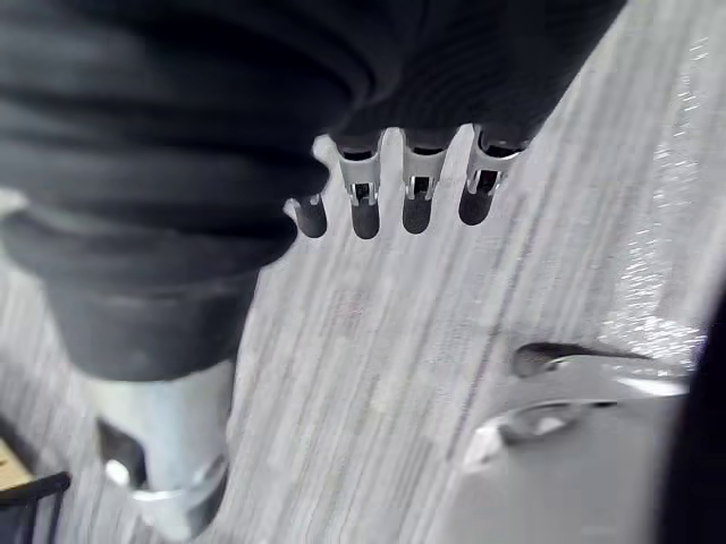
The point at (100, 177) — depth? ~5 centimeters
Determine the distance from the point at (487, 364) to the point at (89, 448). ~114 centimeters
Distance of the point at (89, 448) from the lens? ~99 centimeters
Can you see whether the point at (554, 75) or the point at (530, 180) is farther from the camera? the point at (530, 180)
How far is the point at (100, 177) away from the point at (709, 258)? ~69 centimeters
